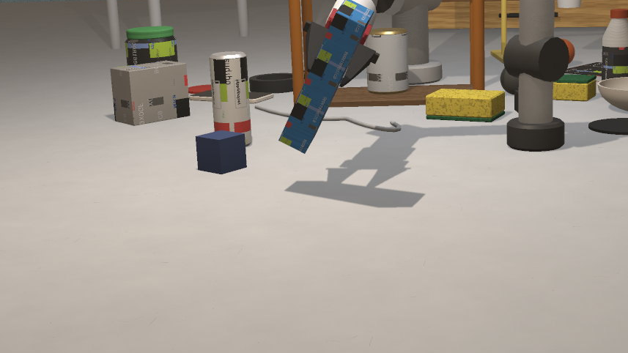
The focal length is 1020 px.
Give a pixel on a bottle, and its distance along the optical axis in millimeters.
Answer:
(618, 47), 1671 millimeters

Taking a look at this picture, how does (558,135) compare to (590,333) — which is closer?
(590,333)

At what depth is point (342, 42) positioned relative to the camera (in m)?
1.11

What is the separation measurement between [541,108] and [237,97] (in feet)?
1.38

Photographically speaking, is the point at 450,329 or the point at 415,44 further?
the point at 415,44

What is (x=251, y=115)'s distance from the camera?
67.11 inches

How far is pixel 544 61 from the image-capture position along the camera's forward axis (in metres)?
1.32

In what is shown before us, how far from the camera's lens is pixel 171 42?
1756 millimetres

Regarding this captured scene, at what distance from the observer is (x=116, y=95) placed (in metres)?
1.69

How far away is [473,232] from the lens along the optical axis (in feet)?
3.34

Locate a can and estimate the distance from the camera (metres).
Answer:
[388, 61], 1.776 metres

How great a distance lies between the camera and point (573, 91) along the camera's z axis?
5.550 feet

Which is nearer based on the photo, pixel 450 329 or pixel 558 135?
pixel 450 329

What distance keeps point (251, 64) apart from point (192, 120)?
26.73 inches

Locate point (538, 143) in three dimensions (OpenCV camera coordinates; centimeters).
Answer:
(29.6, -4.3, 134.3)

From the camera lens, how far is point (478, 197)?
1.14 m

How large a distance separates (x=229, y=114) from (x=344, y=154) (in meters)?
0.18

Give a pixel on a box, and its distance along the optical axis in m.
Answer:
[150, 92], 1.669 m

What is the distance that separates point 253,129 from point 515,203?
573 millimetres

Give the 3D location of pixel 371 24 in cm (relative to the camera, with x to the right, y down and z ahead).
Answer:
(7.2, -19.1, 127.9)
